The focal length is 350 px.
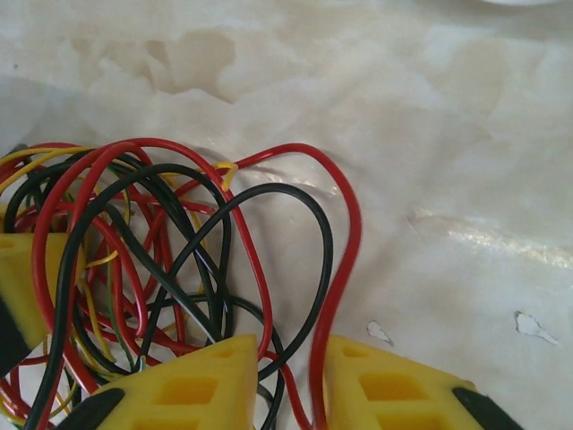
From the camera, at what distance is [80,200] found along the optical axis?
0.101 metres

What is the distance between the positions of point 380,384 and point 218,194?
0.301 feet

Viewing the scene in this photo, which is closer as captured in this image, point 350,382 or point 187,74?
point 350,382

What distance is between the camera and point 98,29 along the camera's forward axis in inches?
5.84

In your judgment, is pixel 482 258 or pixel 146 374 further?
pixel 482 258

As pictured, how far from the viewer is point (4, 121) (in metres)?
0.163

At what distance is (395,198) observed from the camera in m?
0.128

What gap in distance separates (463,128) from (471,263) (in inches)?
1.87

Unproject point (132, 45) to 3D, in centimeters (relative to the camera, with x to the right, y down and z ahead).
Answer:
(-6.4, -7.2, 14.6)

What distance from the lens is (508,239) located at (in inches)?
4.77

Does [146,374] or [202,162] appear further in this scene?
[202,162]

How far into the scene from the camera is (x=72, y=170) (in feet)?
0.361

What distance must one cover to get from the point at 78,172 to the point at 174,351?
0.276ft

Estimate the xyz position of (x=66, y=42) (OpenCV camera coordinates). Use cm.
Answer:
(-9.6, -7.7, 15.3)

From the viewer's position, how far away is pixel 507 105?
0.118 m

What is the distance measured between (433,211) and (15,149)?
0.186 m

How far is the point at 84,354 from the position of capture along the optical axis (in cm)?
14.5
